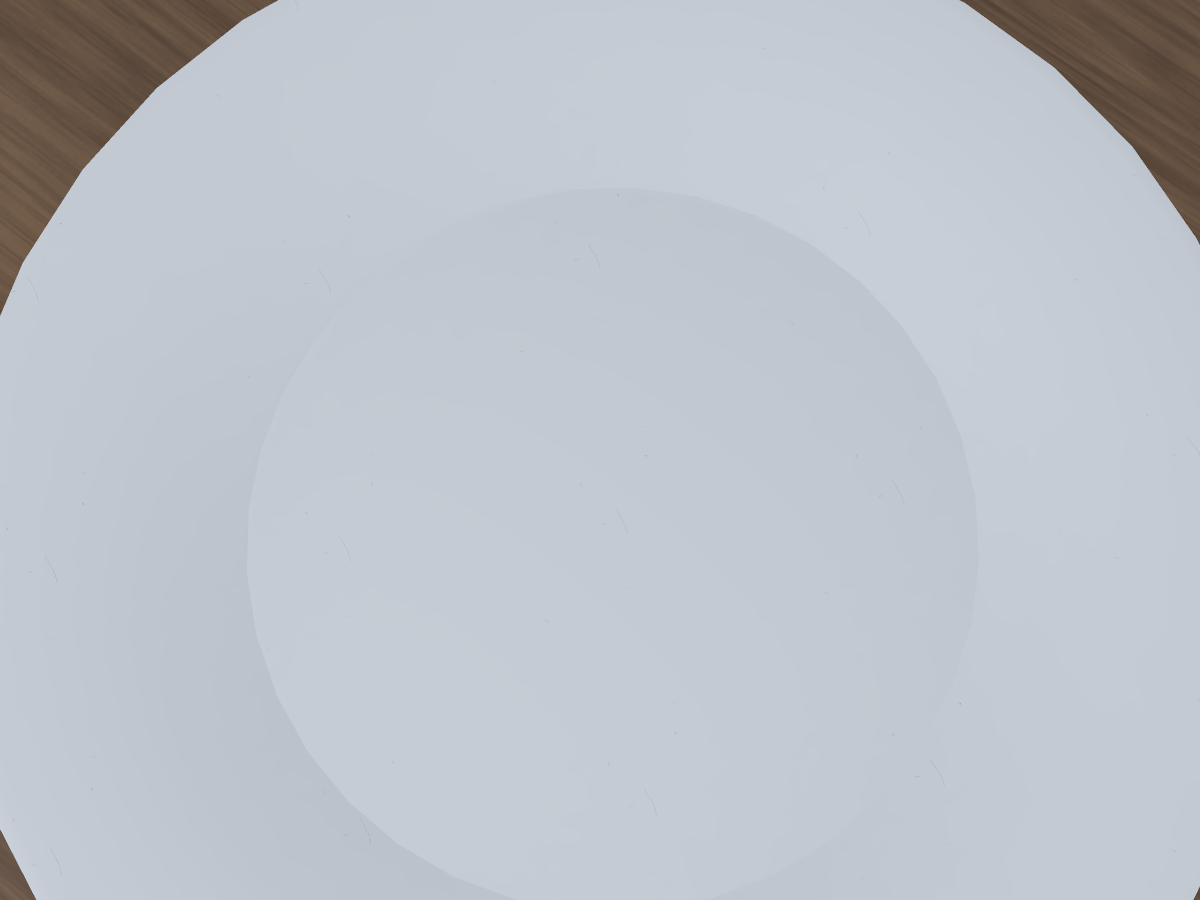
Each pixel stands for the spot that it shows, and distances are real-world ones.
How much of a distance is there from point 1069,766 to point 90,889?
6.66 inches

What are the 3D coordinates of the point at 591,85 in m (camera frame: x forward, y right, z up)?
(0.353, -0.002, 0.069)

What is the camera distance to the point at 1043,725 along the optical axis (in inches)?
12.89

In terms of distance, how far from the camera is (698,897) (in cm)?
32.9

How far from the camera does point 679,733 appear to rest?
334mm

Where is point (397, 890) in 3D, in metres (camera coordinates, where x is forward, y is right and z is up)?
(0.328, -0.036, -0.077)

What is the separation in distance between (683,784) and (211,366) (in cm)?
11.5

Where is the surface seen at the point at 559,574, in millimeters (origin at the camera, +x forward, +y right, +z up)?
(341, -7, -23)

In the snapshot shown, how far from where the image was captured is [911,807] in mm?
329

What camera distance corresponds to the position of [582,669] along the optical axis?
33.7 centimetres

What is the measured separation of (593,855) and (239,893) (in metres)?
0.062

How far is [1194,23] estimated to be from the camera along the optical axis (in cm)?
36.3

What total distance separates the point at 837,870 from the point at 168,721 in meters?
0.121

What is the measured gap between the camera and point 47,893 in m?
0.317

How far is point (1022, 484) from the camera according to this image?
0.339m

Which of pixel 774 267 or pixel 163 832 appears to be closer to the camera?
pixel 163 832

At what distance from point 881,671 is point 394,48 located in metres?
0.146

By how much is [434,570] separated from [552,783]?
4.4cm

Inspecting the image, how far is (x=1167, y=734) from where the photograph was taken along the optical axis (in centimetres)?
32.0
